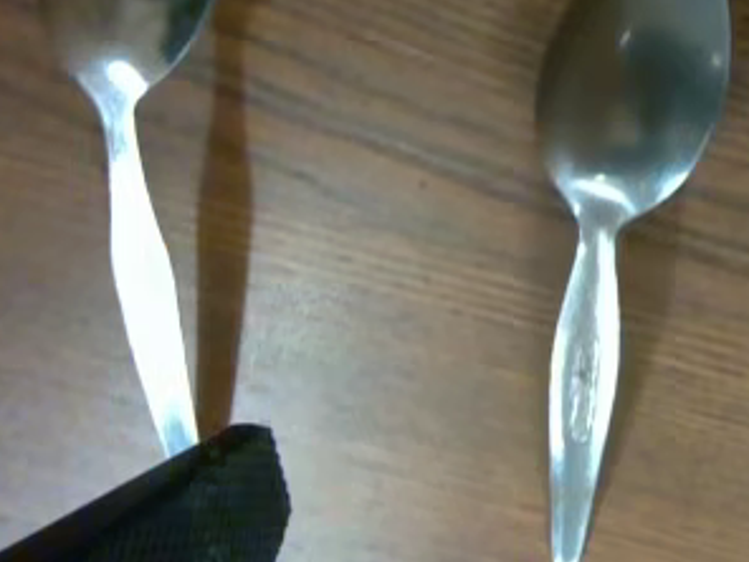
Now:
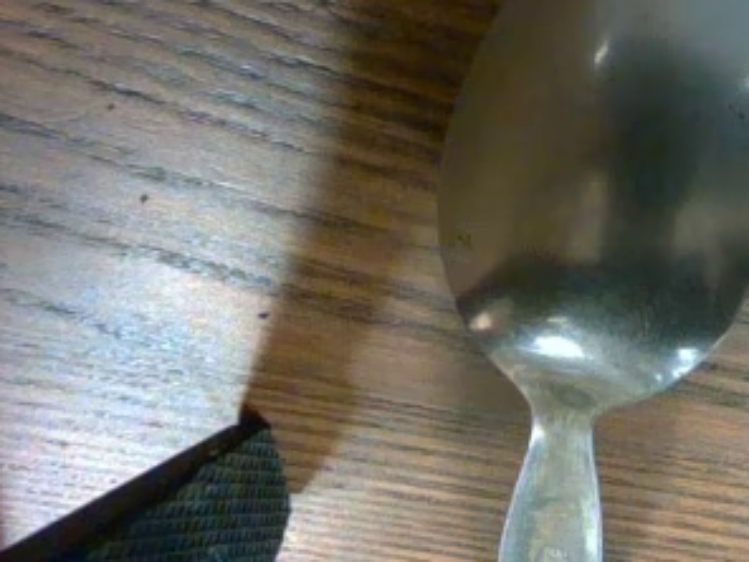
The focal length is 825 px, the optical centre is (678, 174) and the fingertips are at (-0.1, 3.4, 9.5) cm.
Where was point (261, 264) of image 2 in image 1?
[425, 151]
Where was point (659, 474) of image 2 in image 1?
[661, 313]
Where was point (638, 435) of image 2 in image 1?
[650, 285]
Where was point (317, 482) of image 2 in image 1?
[439, 308]
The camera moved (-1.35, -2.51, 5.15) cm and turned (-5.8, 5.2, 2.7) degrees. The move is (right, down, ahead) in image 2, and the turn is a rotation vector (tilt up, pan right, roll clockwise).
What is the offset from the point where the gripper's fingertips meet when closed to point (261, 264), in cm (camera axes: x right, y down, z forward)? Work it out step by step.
Same point in image 1: (425, 151)
Lens distortion: small
Corrected for the turn = (425, 151) rotated by (5.8, -5.2, -2.7) degrees = (335, 79)
Disparity in y = 79 - 264 = -185 px
Pixels from centre = 79 - 174 = -95 px
Depth = (focal length × move down - pixels from centre × move ahead) / disparity = (825 × (-2.51) - (-95) × 5.15) / (-185) = (-2070.75 - (-489.25)) / (-185) = -1581.5 / (-185) = 8.5 cm
Right of the camera = (x - centre x) × depth / focal length = (261 - 678) × 8.5 / 825 = -4.3 cm
Down from the camera = (y - centre y) × depth / focal length = (264 - 174) × 8.5 / 825 = 0.9 cm
From the fingertips = (right, down, depth) - fingertips = (-4.3, 0.9, 8.5) - (-0.1, 3.4, 9.5) = (-4.2, -2.5, -1.0) cm
Would the fingertips close on that exact spot? no
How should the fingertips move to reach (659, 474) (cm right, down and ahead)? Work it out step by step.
Same point in image 1: (661, 313)
Lens distortion: small
Corrected for the turn = (661, 313) rotated by (5.8, -5.2, -2.7) degrees = (591, 231)
Disparity in y = 231 - 474 = -243 px
Pixels from centre = 231 - 174 = 57 px
Depth = (focal length × move down - pixels from centre × move ahead) / disparity = (825 × (-2.51) - 57 × 5.15) / (-243) = (-2070.75 - 293.55) / (-243) = -2364.3 / (-243) = 9.7 cm
Right of the camera = (x - centre x) × depth / focal length = (659 - 678) × 9.7 / 825 = -0.2 cm
Down from the camera = (y - centre y) × depth / focal length = (474 - 174) × 9.7 / 825 = 3.5 cm
From the fingertips = (right, down, depth) - fingertips = (-0.2, 3.5, 9.7) - (-0.1, 3.4, 9.5) = (-0.1, 0.1, 0.2) cm
Would the fingertips close on that exact spot? yes
